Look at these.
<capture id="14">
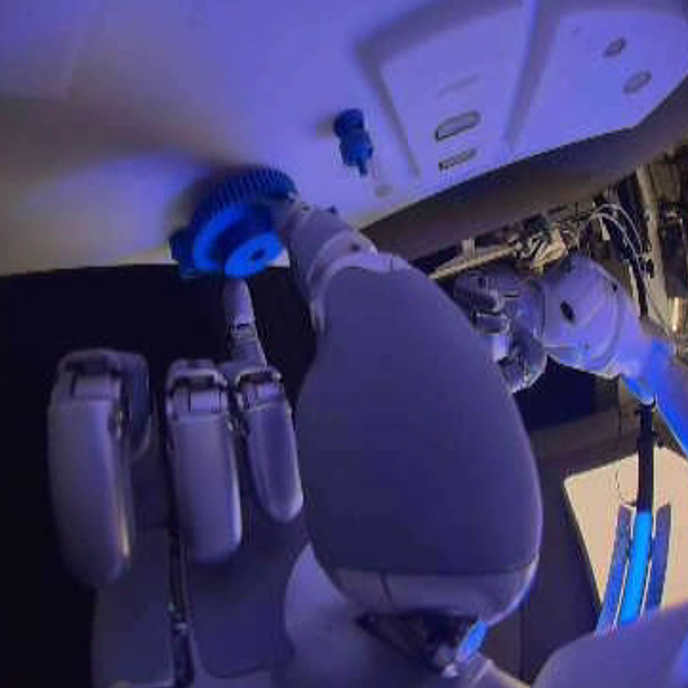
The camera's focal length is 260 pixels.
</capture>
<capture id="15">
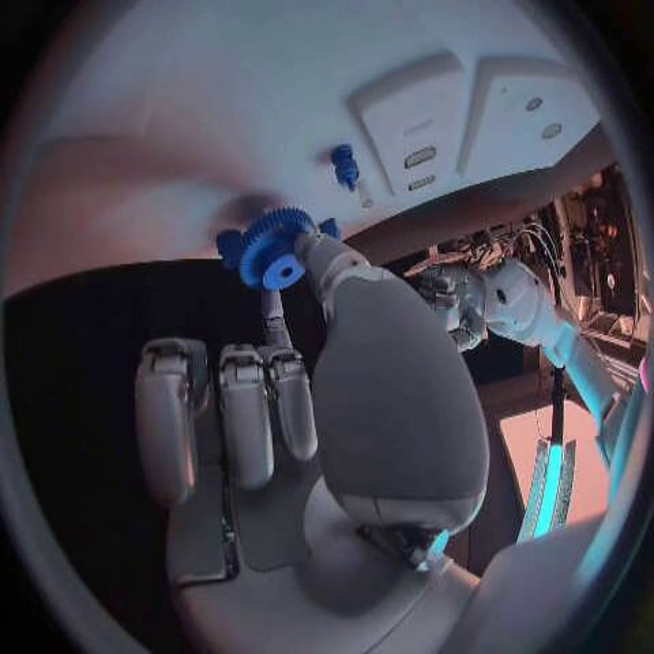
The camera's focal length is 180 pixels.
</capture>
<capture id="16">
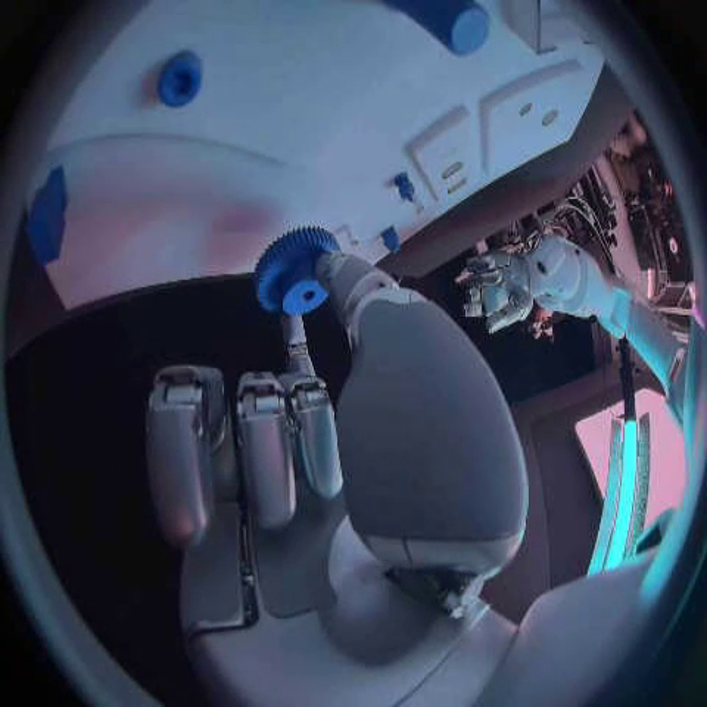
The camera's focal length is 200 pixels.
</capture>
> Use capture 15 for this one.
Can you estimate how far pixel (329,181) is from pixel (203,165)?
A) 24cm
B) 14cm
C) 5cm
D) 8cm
D) 8cm
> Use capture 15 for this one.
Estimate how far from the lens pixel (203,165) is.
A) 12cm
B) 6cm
B) 6cm
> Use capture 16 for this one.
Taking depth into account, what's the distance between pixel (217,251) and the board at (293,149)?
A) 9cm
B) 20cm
A) 9cm
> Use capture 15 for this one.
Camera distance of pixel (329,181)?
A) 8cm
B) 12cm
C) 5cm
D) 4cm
B) 12cm
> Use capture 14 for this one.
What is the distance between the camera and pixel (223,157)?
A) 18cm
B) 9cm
B) 9cm
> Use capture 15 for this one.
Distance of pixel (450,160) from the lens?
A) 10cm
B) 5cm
A) 10cm
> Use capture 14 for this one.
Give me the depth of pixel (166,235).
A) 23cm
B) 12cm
B) 12cm
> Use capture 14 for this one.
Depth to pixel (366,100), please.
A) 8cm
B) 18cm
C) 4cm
A) 8cm
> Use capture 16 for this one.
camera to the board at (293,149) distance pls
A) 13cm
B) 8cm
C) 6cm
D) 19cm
B) 8cm
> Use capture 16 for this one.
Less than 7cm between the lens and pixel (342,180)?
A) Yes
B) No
B) No
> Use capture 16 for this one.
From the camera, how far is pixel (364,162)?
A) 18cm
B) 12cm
B) 12cm
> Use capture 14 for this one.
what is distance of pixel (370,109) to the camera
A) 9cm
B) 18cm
A) 9cm
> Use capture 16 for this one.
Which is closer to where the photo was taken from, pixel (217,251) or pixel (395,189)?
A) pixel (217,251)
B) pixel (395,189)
A) pixel (217,251)
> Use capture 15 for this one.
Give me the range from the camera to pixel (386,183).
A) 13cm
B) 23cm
A) 13cm
